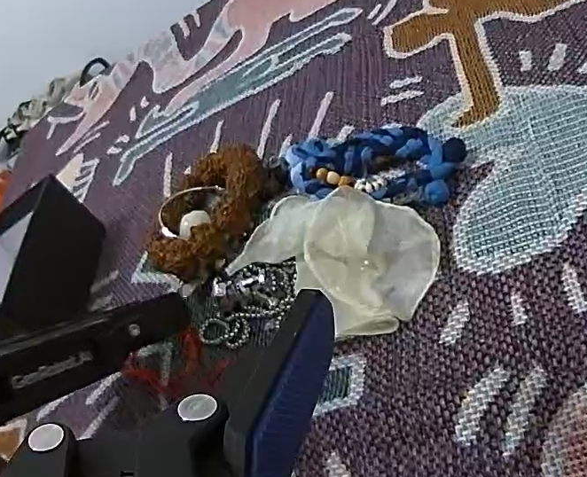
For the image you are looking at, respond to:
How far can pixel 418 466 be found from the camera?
16.5 centimetres

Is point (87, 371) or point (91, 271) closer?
point (87, 371)

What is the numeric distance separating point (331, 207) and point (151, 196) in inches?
8.03

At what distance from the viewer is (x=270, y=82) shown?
38.7 centimetres

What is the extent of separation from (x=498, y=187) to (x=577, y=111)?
0.171 ft

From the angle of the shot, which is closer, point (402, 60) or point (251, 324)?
point (251, 324)

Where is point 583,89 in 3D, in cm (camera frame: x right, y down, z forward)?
(13.0, -6.7, 21.5)

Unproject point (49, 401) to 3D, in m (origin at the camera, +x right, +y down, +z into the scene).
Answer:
(-0.081, 0.052, 0.158)

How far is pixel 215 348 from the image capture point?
0.25m

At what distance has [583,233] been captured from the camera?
0.580 feet

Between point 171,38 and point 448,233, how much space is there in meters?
0.44

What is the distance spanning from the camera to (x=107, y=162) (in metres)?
0.47

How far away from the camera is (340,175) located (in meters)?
0.23

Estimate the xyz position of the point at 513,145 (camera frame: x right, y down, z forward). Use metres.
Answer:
(0.096, -0.040, 0.222)

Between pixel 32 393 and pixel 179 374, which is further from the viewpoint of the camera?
pixel 179 374

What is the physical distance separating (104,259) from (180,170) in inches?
3.26

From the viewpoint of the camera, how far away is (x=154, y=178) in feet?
1.30

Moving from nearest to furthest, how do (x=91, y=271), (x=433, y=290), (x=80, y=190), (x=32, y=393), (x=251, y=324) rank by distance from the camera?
(x=32, y=393), (x=433, y=290), (x=251, y=324), (x=91, y=271), (x=80, y=190)

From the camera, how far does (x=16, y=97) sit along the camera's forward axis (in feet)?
6.92

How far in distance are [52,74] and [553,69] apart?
2.19 meters

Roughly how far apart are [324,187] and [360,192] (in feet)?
0.07

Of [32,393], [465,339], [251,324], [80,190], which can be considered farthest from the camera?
[80,190]

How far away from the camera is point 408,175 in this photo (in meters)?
0.23
